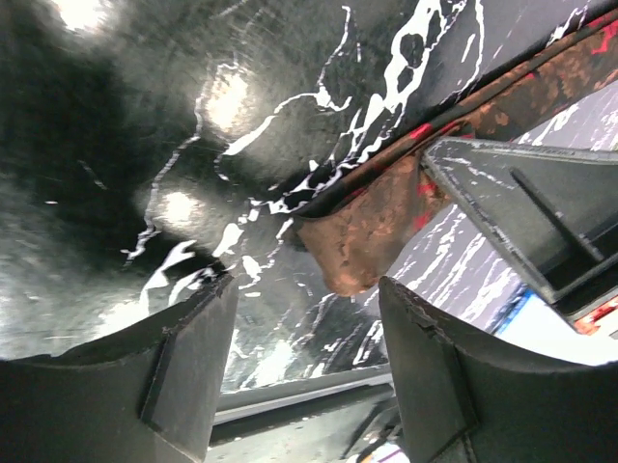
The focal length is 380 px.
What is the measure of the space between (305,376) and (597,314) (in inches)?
6.34

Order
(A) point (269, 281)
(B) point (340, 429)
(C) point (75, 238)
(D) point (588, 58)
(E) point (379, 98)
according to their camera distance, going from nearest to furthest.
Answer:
(C) point (75, 238) → (E) point (379, 98) → (A) point (269, 281) → (D) point (588, 58) → (B) point (340, 429)

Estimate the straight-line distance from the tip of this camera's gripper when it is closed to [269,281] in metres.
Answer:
0.023

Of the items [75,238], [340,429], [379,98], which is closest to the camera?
[75,238]

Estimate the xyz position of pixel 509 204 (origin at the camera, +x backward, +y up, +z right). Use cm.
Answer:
(-15.7, 1.3, 8.3)

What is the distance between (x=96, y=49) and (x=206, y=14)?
0.091 ft

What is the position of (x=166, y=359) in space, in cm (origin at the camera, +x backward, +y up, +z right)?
(-7.9, -2.6, -3.0)

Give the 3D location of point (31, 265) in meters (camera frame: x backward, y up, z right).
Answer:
(-0.101, -0.008, -0.076)

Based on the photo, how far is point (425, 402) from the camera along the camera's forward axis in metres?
0.091

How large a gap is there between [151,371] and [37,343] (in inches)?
2.74

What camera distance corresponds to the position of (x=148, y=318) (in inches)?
3.77

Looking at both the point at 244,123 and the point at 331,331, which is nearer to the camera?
the point at 244,123

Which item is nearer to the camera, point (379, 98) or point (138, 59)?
point (138, 59)

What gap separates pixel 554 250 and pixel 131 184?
160 mm

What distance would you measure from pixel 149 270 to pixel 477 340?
0.101 m

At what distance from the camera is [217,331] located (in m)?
0.124

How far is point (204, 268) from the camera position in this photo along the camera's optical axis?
0.457 ft

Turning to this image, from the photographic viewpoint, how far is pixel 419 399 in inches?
3.76

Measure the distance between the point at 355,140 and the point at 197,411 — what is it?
0.110 m

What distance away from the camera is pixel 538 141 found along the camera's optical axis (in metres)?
0.258

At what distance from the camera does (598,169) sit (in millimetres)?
148

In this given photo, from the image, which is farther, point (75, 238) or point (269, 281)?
point (269, 281)

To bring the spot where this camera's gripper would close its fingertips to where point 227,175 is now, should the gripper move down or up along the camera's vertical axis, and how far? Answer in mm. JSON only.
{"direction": "up", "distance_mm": 39}

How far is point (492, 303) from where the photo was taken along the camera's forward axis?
1.404 ft

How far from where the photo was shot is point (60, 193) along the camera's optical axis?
0.315 feet

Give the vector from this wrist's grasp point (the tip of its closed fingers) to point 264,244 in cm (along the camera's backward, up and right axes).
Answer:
(-0.2, 1.6, -1.7)

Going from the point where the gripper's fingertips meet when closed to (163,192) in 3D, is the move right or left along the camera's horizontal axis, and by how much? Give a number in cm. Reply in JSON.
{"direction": "left", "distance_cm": 4.2}
